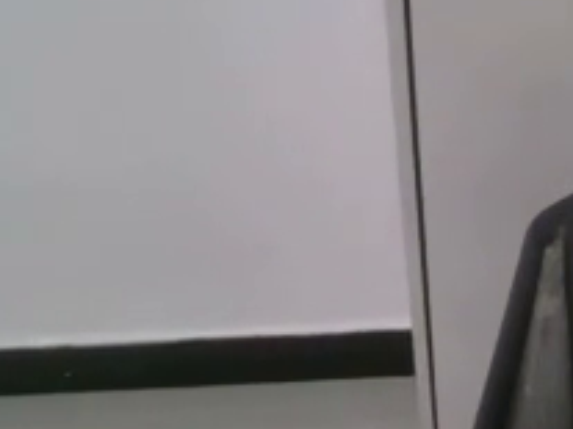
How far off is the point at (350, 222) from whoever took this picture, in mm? 897
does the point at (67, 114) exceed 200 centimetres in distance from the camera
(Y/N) N
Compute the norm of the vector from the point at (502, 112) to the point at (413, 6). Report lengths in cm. 7.7
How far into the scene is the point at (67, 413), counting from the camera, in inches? 41.7
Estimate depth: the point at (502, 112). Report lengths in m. 0.477
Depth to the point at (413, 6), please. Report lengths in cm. 44.2
